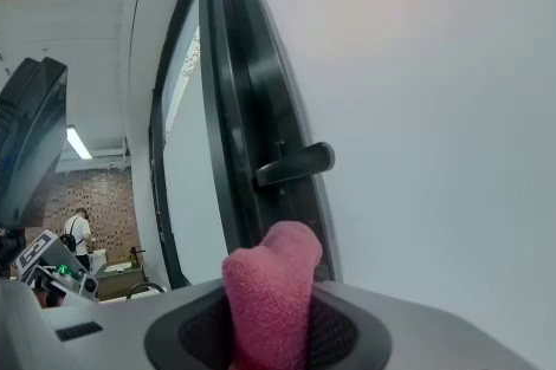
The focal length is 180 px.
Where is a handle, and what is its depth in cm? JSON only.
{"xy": [295, 164], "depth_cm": 16.0}
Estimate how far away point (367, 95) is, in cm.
17.1
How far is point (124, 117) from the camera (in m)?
1.967
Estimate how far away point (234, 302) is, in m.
0.072
